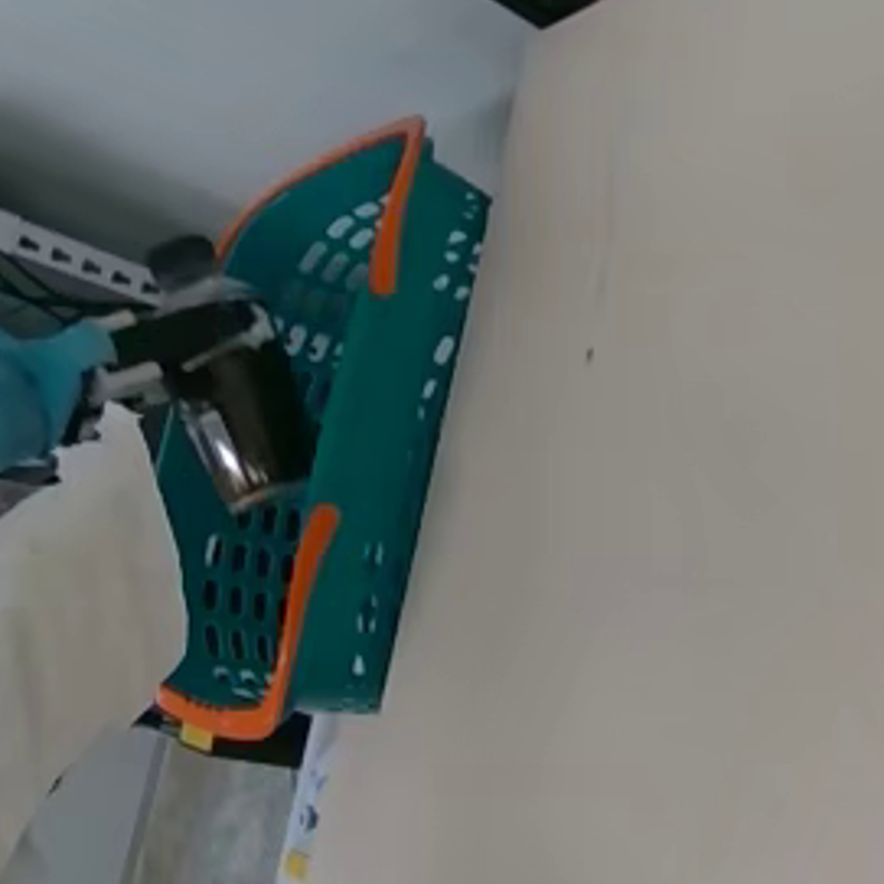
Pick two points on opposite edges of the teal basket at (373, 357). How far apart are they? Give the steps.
Actual span ≈ 39.0 cm
Opposite edges: (234, 740), (368, 135)
Apparent span = √((368 - 234)² + (740 - 135)²) = 620 px
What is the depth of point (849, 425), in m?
0.502
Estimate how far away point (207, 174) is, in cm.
125.6
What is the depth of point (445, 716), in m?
0.669
